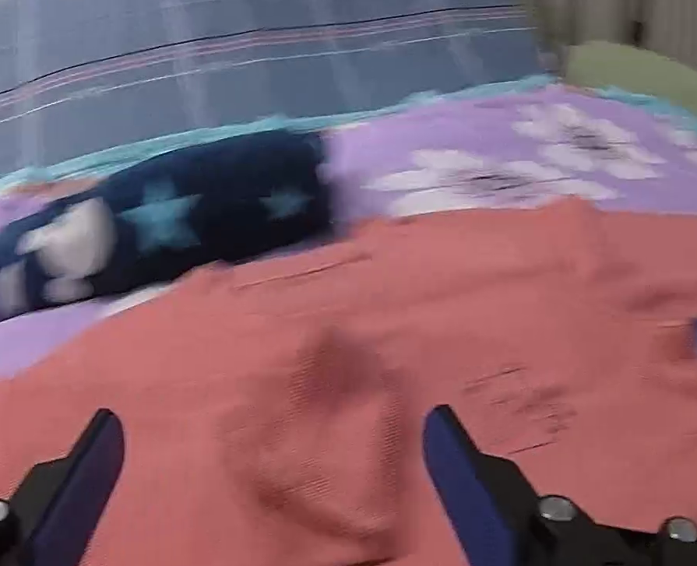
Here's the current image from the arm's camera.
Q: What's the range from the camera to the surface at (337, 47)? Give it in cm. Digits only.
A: 91.3
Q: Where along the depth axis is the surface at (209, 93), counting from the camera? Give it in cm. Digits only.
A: 79.3
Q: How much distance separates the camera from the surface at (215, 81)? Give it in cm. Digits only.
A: 80.0
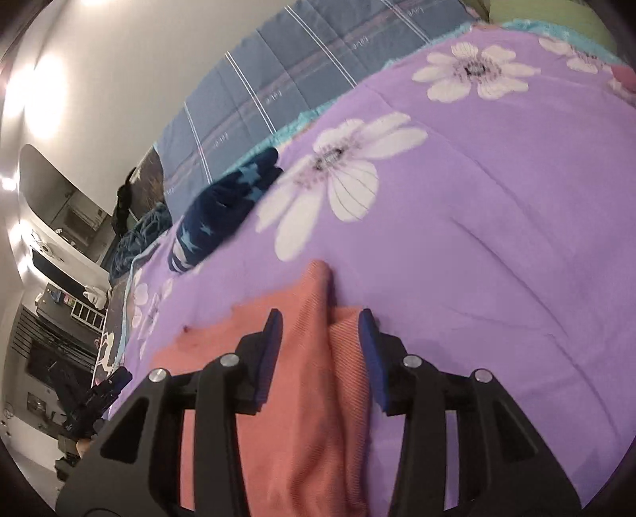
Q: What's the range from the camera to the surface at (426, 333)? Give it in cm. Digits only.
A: 11.9
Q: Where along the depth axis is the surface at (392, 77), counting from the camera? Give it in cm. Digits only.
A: 37.5
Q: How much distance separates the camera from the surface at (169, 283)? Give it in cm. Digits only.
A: 60.4
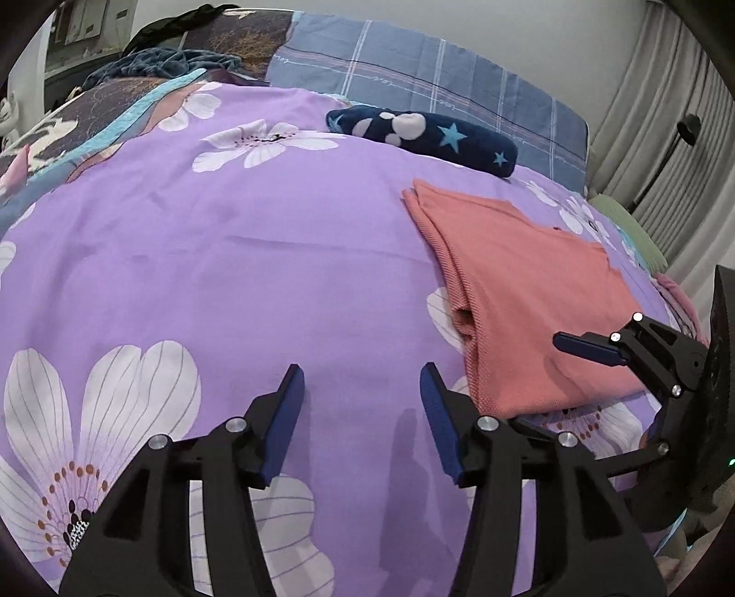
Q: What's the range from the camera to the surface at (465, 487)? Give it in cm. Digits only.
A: 6.2
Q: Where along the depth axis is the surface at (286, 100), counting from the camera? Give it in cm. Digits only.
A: 50.6
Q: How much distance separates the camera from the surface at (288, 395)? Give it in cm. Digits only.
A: 9.7
